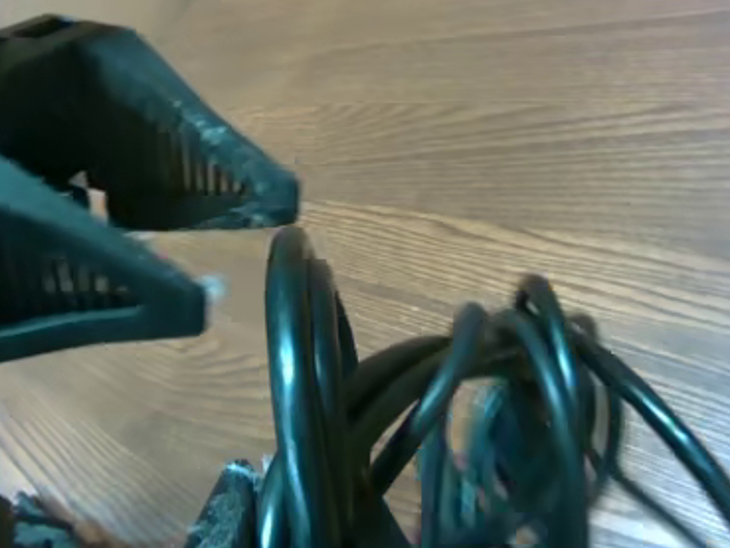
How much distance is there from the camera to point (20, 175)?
0.445ft

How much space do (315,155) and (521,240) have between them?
265 millimetres

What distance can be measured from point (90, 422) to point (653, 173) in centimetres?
54.1

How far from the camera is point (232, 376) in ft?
1.812

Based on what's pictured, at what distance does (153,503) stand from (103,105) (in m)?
0.425

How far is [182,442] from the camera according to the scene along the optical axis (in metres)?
0.542

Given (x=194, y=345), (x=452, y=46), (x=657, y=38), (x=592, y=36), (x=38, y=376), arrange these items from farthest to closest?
(x=38, y=376) → (x=452, y=46) → (x=194, y=345) → (x=592, y=36) → (x=657, y=38)

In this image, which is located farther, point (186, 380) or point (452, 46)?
point (452, 46)

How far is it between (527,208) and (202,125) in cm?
35.8

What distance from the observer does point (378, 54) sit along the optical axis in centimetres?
70.1

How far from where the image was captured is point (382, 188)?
23.02 inches

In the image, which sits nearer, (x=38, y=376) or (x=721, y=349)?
(x=721, y=349)

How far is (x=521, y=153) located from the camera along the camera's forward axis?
526 millimetres

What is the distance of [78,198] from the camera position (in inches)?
7.83

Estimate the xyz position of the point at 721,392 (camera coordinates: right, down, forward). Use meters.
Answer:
(0.194, 0.065, 0.365)

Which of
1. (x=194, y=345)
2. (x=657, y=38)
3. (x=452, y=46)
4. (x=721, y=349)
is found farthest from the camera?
(x=452, y=46)

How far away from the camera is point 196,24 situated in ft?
3.307

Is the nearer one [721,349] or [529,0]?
[721,349]

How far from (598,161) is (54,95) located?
1.328 ft

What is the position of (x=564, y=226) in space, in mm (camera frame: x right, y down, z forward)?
(142, -34, 469)

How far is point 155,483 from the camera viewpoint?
0.531m

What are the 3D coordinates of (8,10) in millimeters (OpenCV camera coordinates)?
(-513, -379, 879)
